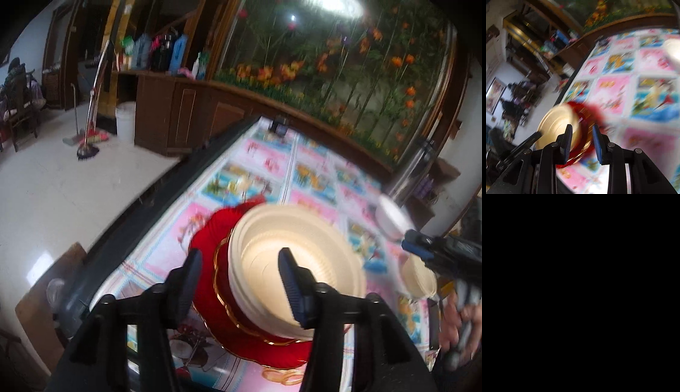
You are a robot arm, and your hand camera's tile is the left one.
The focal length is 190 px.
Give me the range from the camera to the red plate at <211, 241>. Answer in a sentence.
The distance between the lens and the red plate at <211, 241> is 18.6 cm.
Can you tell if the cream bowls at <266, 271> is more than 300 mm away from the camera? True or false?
false
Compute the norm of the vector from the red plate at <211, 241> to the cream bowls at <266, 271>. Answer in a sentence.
The distance separating the red plate at <211, 241> and the cream bowls at <266, 271> is roughly 6.4 cm.
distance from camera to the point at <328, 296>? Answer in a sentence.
From the viewpoint of this photo, the point at <328, 296> is 6.9 cm away.
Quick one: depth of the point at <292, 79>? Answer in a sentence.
The estimated depth of the point at <292, 79> from the camera is 109.8 cm.
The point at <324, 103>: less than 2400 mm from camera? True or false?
true
